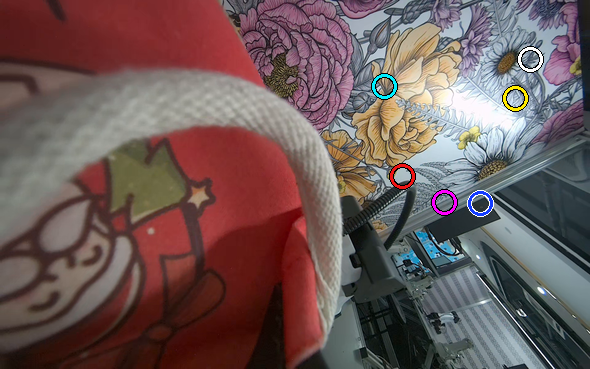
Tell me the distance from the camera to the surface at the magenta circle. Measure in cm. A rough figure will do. 76 centimeters
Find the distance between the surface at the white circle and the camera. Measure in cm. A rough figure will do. 54 centimeters
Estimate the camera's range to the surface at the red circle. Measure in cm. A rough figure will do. 71 centimeters
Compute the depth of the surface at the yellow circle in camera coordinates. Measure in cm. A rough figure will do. 58 centimeters
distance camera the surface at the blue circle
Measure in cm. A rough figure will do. 79 centimeters
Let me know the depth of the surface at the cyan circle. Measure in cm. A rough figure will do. 57 centimeters
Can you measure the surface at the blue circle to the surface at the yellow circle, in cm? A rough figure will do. 37 centimeters
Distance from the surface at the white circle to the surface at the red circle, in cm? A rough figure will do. 41 centimeters
